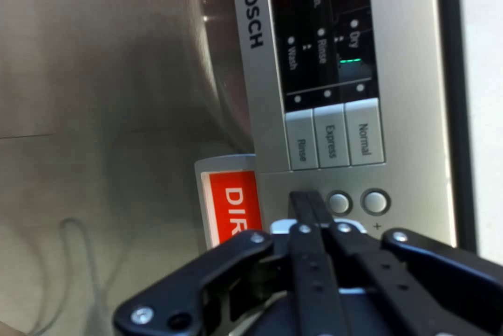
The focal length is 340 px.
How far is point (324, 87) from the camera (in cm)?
17.1
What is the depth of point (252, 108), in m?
0.19
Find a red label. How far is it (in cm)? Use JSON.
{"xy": [235, 205], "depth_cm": 22.3}
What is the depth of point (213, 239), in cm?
23.9
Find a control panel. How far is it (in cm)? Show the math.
Location: (410, 139)
Edges: (251, 130), (446, 114)
Size in the image = √((446 - 251)² + (130 - 114)²) = 196 px
Real size ≈ 9.6 cm
Depth = focal length × real size / size in the image = 340 × 9.6 / 196 = 16.7 cm
